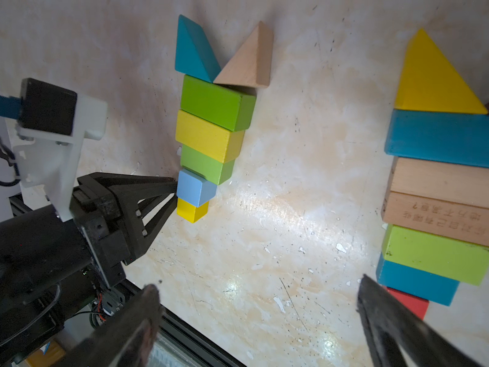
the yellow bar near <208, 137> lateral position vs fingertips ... Left 4.9 centimeters
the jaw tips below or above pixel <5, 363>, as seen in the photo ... Above
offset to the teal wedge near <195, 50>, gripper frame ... Left 5.6 centimeters, then up 9.9 centimeters, then forward 13.6 centimeters
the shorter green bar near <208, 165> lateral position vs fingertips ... Left 5.2 centimeters
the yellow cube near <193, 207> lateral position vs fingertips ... Left 7.5 centimeters
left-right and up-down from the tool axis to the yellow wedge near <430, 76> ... Right 9.8 centimeters, then up 8.4 centimeters
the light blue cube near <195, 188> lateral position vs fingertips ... Left 6.7 centimeters
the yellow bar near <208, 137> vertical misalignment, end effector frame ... Up 3.4 centimeters
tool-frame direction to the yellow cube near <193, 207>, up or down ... Down
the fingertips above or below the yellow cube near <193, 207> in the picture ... Below
